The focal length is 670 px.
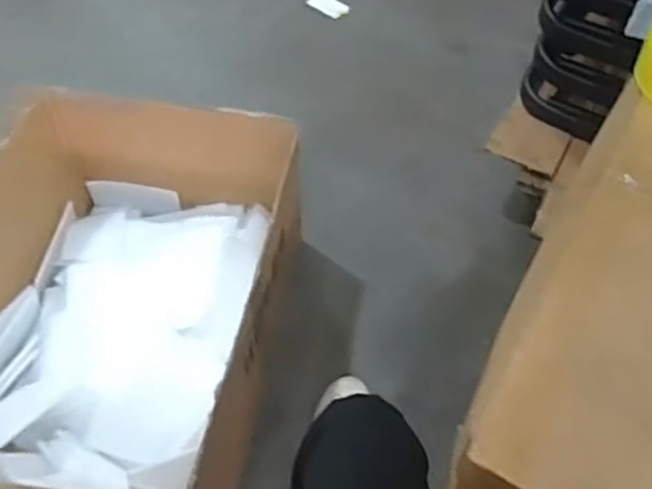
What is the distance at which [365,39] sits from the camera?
5.139 feet

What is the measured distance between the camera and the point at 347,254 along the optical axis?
1.182 metres

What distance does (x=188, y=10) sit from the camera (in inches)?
68.50

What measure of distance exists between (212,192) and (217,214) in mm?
46

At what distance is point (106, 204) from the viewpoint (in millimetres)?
1149

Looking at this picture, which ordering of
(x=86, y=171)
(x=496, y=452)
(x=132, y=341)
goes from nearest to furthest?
(x=496, y=452) → (x=132, y=341) → (x=86, y=171)

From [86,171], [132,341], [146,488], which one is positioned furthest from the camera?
[86,171]

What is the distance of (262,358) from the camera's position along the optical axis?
901 millimetres

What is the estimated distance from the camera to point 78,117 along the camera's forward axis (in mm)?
1009

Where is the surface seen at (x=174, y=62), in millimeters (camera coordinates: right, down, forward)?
(-380, -465, 1724)

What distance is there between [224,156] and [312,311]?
0.890 feet

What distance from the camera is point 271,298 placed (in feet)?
2.973

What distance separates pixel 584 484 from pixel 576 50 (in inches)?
34.91

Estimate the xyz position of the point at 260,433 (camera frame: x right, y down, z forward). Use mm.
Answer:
(-82, 243, 915)

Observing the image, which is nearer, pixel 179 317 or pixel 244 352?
pixel 244 352

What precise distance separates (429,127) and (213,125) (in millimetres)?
378

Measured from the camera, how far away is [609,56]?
3.385ft

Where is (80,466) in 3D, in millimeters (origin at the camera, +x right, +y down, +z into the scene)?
(-280, 253, 832)

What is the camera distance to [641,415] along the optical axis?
403 millimetres

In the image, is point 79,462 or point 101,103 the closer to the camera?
point 79,462

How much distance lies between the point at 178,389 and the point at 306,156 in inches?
17.77

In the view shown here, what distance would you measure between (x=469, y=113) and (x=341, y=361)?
22.75 inches
